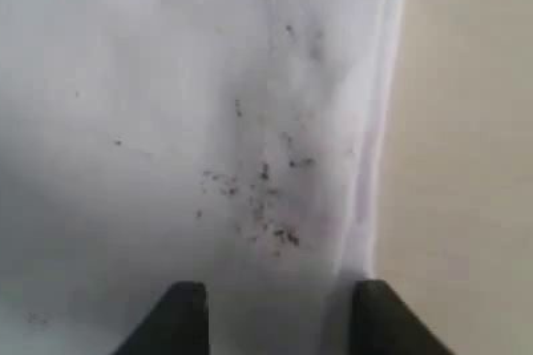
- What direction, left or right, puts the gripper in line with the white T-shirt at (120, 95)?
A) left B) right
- A
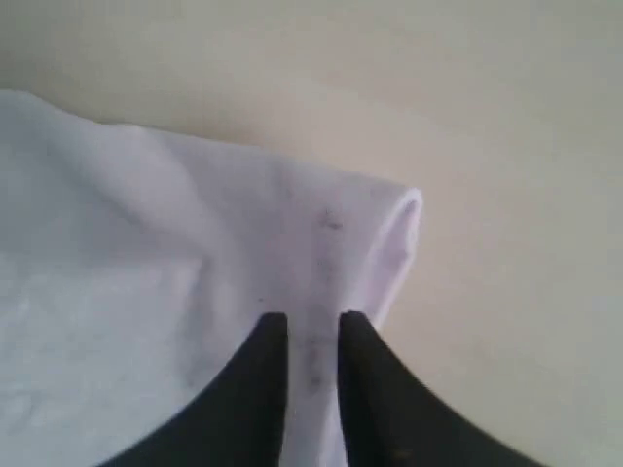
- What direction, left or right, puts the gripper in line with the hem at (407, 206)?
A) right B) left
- A
